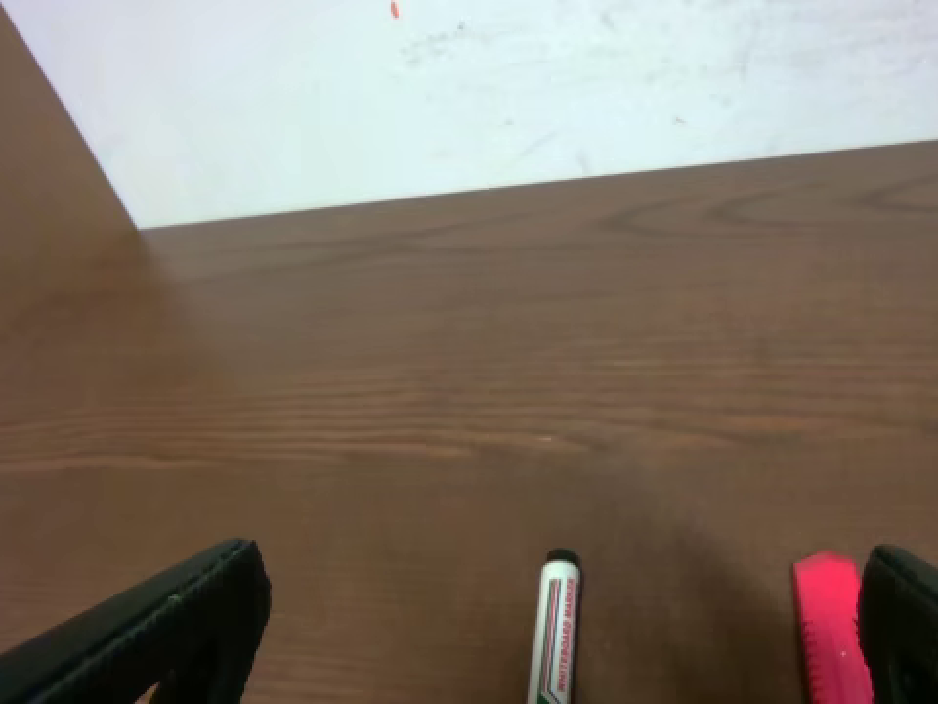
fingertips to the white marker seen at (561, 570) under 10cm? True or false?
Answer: False
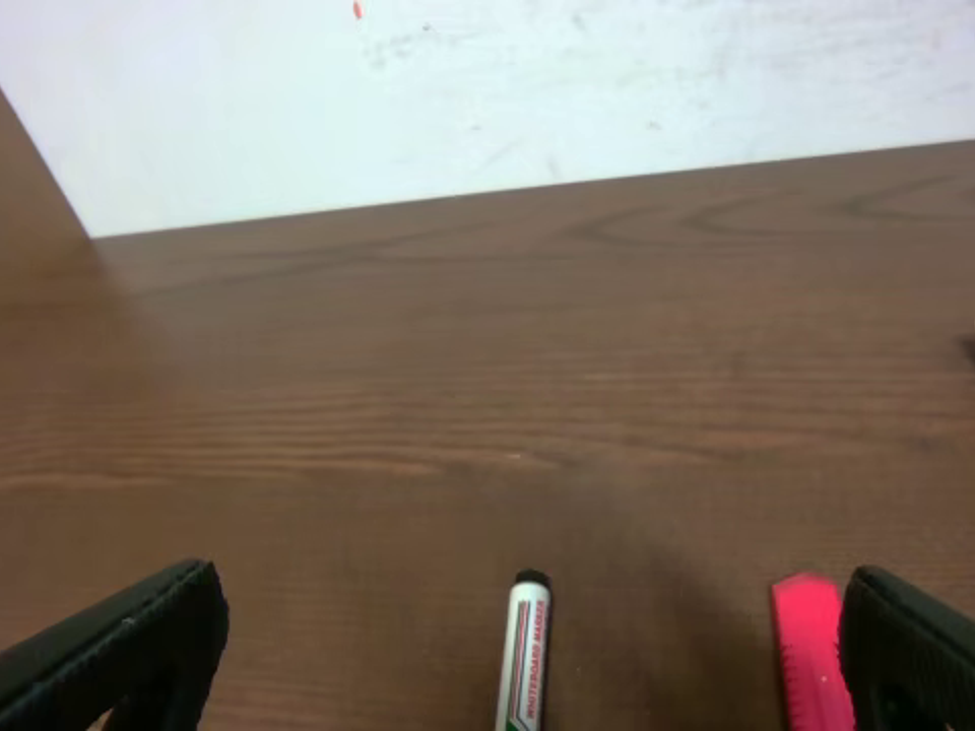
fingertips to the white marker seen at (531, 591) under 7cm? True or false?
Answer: False
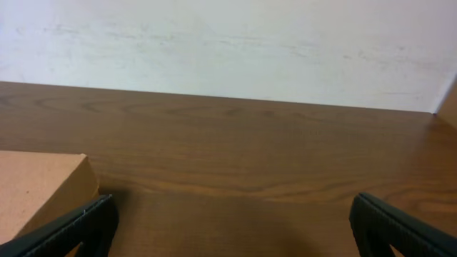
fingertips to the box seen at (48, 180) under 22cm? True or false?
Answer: True
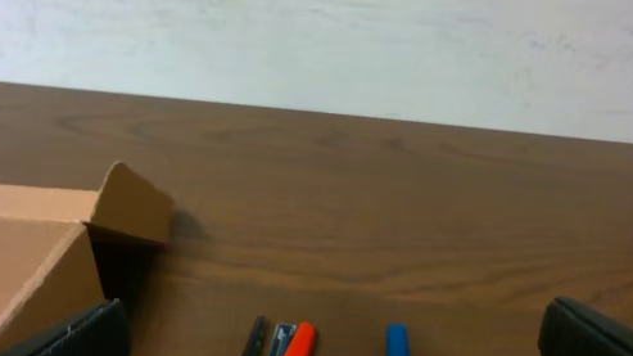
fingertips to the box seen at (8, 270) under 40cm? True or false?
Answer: True
